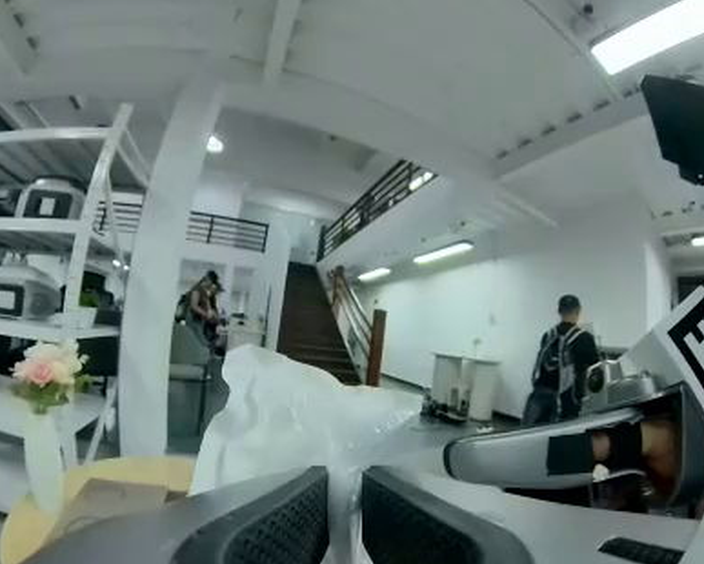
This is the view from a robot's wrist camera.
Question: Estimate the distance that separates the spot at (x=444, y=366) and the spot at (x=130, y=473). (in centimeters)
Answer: 367.3 cm

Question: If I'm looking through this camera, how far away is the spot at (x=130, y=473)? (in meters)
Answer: 0.469 m

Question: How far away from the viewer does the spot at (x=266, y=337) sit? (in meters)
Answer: 3.592 m

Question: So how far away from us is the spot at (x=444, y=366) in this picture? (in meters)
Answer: 3.565 m

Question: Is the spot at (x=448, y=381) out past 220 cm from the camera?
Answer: Yes

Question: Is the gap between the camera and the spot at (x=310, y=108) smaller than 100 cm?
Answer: No

